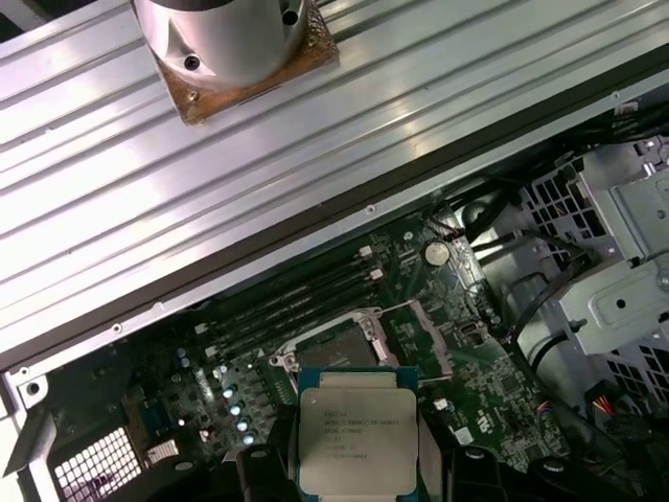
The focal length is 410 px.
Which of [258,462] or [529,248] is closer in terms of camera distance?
[258,462]

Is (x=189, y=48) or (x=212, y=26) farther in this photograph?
(x=189, y=48)

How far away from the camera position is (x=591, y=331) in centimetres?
26.4

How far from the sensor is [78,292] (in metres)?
0.378

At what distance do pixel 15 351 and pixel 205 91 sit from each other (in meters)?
0.269

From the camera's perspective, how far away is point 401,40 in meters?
0.390

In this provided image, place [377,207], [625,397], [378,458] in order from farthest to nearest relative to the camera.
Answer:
[625,397]
[377,207]
[378,458]

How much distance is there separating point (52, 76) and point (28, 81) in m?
0.023

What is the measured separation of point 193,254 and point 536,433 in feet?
1.089

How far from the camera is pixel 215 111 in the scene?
38.1 cm

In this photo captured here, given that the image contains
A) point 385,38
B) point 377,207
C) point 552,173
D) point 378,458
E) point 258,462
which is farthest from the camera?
point 385,38

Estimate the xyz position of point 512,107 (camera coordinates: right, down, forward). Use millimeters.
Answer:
(164, -137, 379)

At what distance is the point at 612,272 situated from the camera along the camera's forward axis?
0.266m

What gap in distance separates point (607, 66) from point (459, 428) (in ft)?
1.158

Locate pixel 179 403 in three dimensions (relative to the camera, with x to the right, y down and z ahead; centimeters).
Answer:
(-13.0, 12.3, 34.3)

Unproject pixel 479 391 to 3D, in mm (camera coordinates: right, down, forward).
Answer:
(120, 113, 341)

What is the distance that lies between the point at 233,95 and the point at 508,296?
305 mm

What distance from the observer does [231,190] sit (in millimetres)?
382

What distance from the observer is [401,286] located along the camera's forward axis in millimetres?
349

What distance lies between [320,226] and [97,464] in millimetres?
220

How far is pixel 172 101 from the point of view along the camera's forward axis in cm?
37.8

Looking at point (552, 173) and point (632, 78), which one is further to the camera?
point (552, 173)

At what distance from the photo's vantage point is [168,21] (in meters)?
0.309
